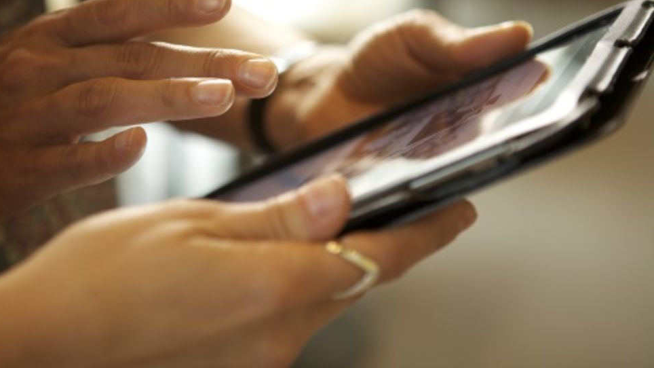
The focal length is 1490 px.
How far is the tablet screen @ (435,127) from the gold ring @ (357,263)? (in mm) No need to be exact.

approx. 90 millimeters

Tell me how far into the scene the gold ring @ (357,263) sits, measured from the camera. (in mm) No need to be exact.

approx. 496 millimeters

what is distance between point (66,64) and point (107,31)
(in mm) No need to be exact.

approx. 18 millimeters

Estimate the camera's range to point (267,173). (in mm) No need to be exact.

approx. 614 millimeters

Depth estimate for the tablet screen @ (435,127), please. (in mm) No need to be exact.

approx. 566 millimeters

